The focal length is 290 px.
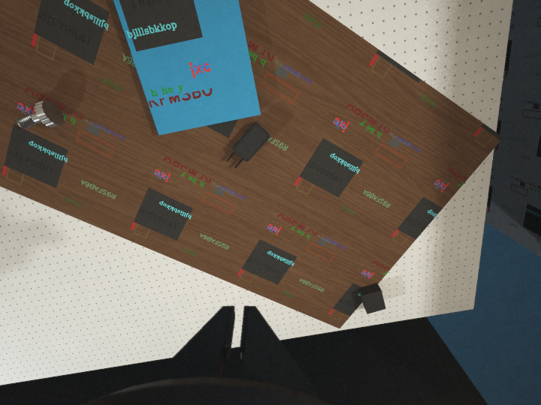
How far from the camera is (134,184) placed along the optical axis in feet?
1.212

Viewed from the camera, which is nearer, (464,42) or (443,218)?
(464,42)

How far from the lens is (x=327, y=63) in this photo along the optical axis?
0.322m

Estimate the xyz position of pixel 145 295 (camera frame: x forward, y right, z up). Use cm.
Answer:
(43.9, -19.0, -14.1)

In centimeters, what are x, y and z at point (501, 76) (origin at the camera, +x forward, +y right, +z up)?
(33.4, 26.6, 14.6)

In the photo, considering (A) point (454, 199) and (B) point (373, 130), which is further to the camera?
(A) point (454, 199)

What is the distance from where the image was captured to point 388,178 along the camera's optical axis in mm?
378

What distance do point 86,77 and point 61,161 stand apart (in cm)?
10.9

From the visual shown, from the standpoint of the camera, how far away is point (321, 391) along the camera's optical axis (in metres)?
0.572

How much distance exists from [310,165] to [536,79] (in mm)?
473

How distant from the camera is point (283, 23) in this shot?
306 millimetres

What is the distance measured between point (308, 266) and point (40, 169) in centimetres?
37.4

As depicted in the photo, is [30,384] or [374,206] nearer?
[374,206]

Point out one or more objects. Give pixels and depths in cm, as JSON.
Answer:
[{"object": "book", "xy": [190, 61], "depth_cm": 30.5}, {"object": "block", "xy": [372, 298], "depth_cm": 43.4}, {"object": "bolt", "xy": [43, 115], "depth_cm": 30.7}, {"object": "plug", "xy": [250, 142], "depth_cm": 33.6}]

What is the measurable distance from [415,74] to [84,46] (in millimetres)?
364

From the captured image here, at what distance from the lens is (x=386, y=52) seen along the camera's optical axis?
32.0 centimetres

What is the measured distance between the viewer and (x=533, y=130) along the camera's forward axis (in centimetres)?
53.4

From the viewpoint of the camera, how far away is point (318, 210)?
15.46 inches
